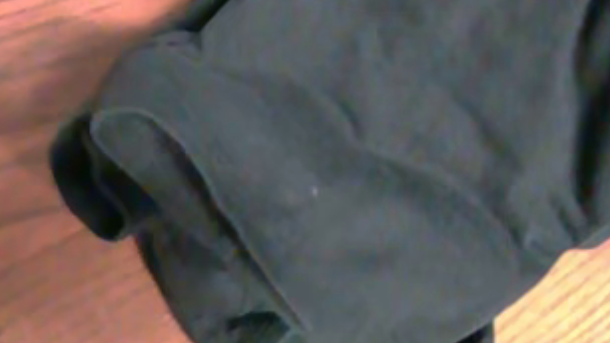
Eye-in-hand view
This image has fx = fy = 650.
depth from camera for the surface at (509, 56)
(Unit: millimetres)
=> 221
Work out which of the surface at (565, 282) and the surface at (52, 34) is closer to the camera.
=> surface at (52, 34)
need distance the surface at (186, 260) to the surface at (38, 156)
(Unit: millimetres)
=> 60
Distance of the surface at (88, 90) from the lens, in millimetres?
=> 222
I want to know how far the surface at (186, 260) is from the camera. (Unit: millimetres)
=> 204
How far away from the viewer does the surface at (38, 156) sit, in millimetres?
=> 208
